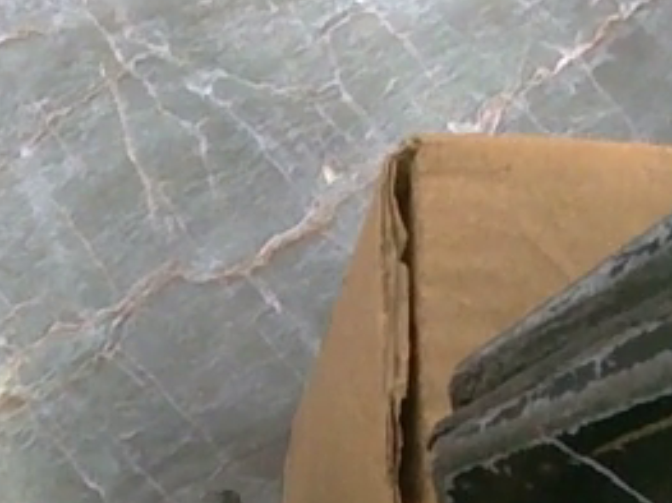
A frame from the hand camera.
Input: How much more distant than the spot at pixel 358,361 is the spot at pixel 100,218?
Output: roughly 0.078 m
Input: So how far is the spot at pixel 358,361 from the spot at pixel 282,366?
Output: roughly 0.078 m
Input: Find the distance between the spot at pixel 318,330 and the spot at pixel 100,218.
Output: roughly 0.042 m
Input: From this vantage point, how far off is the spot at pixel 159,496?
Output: roughly 0.179 m
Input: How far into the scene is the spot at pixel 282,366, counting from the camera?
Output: roughly 0.190 m
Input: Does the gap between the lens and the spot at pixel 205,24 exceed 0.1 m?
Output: yes
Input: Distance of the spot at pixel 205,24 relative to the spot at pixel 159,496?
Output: roughly 0.086 m
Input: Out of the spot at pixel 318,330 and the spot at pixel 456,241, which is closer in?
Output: the spot at pixel 456,241
